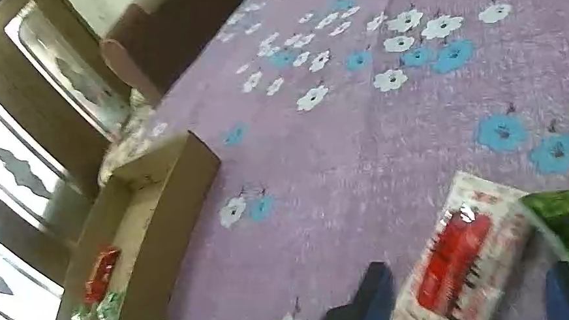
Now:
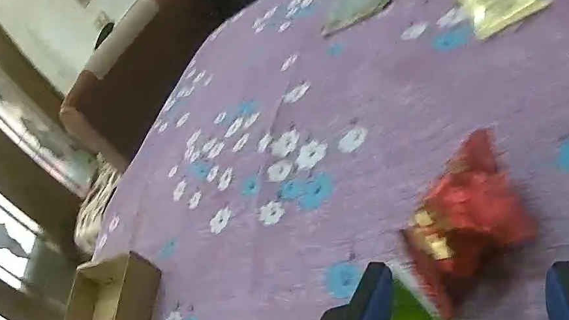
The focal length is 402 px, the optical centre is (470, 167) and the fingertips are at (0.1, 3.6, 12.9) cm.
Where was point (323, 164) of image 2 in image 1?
[459, 33]
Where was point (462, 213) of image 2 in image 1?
out of view
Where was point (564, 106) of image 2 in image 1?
out of view
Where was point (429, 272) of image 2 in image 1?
out of view
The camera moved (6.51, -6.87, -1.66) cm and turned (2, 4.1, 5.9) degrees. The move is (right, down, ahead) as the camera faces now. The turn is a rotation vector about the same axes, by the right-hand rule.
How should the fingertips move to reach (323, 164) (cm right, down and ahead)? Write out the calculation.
Match in image 1: (459, 33)
Lens distortion: small
With the camera's turn undone = (459, 33) rotated by (-2, -4.1, -5.9) degrees = (417, 51)
Shift in y = 51 - 164 = -113 px
Pixels from centre = 51 - 167 = -116 px
Depth = (focal length × move down - pixels from centre × move ahead) / shift = (402 × (-6.87) - (-116) × (-1.66)) / (-113) = (-2761.74 - 192.56) / (-113) = -2954.3 / (-113) = 26.1 cm
Right of the camera ≈ -10.0 cm
Down from the camera ≈ -0.2 cm
From the fingertips = (right, down, depth) - fingertips = (-10.0, -0.2, 26.1) - (0.1, 3.6, 12.9) = (-10.1, -3.8, 13.2) cm
If I closed now, would that point be between the fingertips? no
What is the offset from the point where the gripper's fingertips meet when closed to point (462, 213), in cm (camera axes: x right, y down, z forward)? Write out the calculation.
Match in image 1: out of view, so can't triangulate
Depth ≈ 15.1 cm
Right of the camera = (x - centre x) × depth / focal length = (462 - 470) × 15.1 / 402 = -0.3 cm
Down from the camera = (y - centre y) × depth / focal length = (213 - 167) × 15.1 / 402 = 1.7 cm
From the fingertips = (right, down, depth) - fingertips = (-0.3, 1.7, 15.1) - (0.1, 3.6, 12.9) = (-0.4, -1.9, 2.2) cm
If I closed now, would that point be between the fingertips? no
